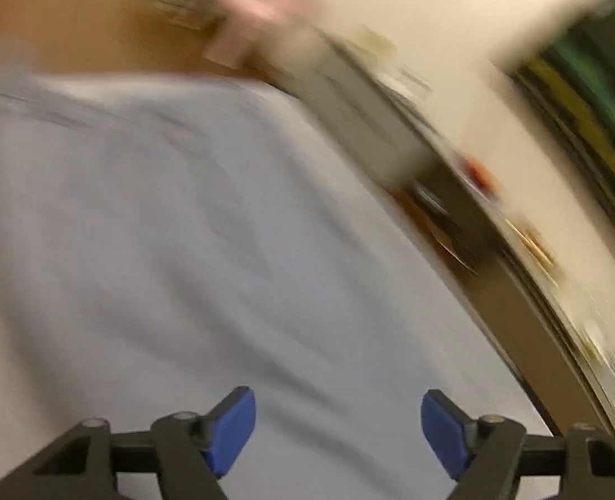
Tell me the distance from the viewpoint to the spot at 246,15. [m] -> Close to 1.65 m.
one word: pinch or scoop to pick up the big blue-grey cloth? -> Pinch
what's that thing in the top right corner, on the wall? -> It's a dark-edged panel with green and yellow on it, maybe a screen or a picture.
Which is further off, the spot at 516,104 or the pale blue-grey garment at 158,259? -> The spot at 516,104 sits farther back.
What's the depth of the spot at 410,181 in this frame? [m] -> Approximately 1.60 m.
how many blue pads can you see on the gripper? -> two blue pads
